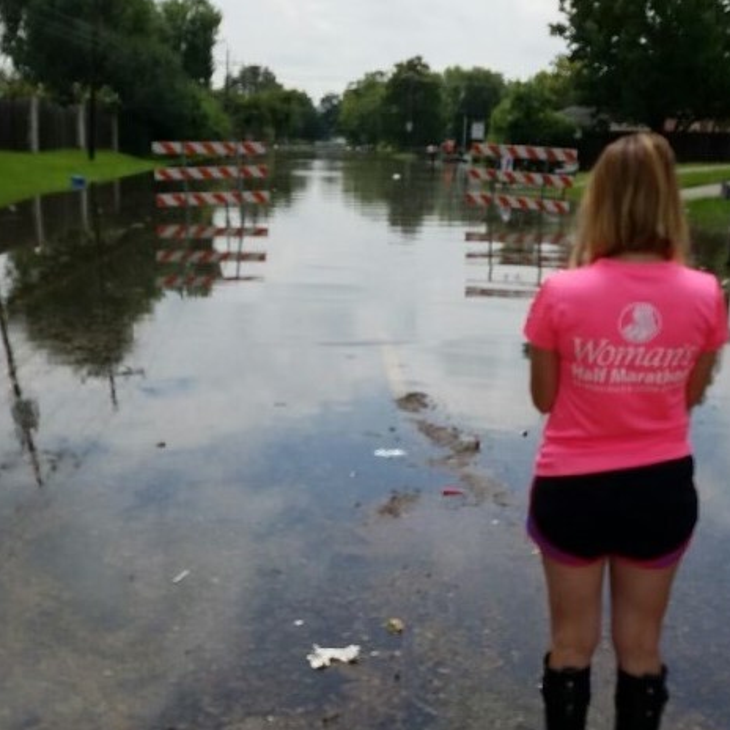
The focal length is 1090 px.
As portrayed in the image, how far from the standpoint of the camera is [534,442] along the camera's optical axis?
275 inches

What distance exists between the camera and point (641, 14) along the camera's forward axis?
54450 mm

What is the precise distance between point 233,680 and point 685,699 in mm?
1622

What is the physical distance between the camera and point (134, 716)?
362 centimetres

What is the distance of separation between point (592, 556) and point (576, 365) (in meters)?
0.53

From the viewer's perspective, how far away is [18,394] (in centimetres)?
793

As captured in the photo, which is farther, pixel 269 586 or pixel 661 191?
pixel 269 586

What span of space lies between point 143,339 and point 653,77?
49.6 m

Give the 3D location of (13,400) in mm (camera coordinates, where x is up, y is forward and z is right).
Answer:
(-254, 7737, -2505)

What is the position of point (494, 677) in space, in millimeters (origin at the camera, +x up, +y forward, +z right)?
(-1146, 3940, 476)

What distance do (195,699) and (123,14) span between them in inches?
2611

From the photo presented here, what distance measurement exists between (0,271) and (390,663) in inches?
471

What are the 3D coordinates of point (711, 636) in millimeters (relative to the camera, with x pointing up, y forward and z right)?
(-1090, 4326, 1393)

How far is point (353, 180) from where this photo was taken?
50194 millimetres

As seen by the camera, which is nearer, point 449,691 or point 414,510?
point 449,691

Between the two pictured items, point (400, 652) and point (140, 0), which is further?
point (140, 0)

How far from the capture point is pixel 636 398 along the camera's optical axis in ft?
9.75

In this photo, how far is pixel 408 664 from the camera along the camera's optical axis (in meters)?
4.02

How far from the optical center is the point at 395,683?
3883mm

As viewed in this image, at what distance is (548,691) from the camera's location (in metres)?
3.13

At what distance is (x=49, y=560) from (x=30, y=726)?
1434 millimetres

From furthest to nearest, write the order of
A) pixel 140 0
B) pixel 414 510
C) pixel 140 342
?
1. pixel 140 0
2. pixel 140 342
3. pixel 414 510

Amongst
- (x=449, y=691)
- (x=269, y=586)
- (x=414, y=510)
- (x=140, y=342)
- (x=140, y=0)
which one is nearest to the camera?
(x=449, y=691)
